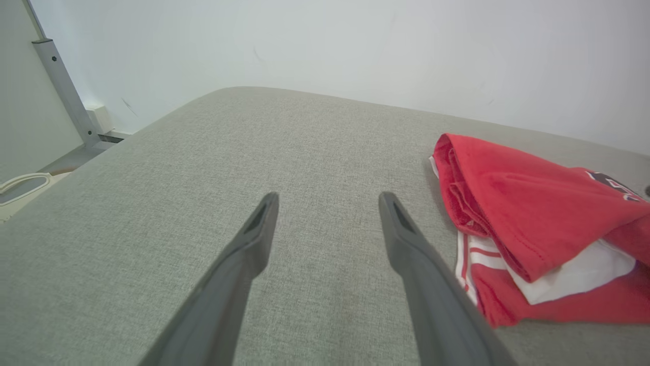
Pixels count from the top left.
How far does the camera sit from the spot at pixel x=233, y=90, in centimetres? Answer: 46.7 centimetres.
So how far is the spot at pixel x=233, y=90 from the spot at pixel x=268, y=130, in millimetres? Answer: 218 millimetres.
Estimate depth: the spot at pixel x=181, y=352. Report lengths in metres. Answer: 0.052 metres.
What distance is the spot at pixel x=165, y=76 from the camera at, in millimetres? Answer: 674 millimetres.
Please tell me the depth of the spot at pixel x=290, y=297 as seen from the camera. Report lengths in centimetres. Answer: 16.9 centimetres.
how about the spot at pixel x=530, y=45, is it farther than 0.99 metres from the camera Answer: No.
